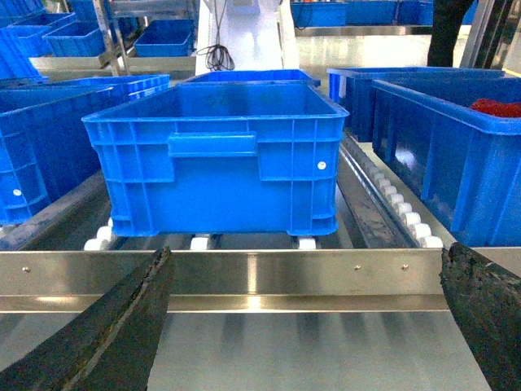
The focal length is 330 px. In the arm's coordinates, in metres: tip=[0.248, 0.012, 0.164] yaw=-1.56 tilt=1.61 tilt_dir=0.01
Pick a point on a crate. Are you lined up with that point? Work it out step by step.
Crate: at (216, 159)
Going straight down, the gripper lands: below the picture
Offset right in the picture ≈ -0.072 m
Offset up in the picture ≈ 0.290 m
Picture right, in the arm's axes = (cos(yaw), sin(yaw)) = (cos(-1.56), sin(-1.56)) = (0.011, -1.000)
Picture up, in the arm's axes = (-sin(yaw), cos(yaw)) = (1.000, 0.011)
Move = offset right · picture right + offset up · picture up = -0.072 · (0.011, -1.000) + 0.290 · (1.000, 0.011) = (0.289, 0.075) m
New position = tip + move = (0.248, 0.012) + (0.289, 0.075) = (0.537, 0.087) m
Length of the move = √(0.289² + 0.075²) = 0.299 m
Lined up (within 0.02 m)? 0.299 ≥ 0.02, so no
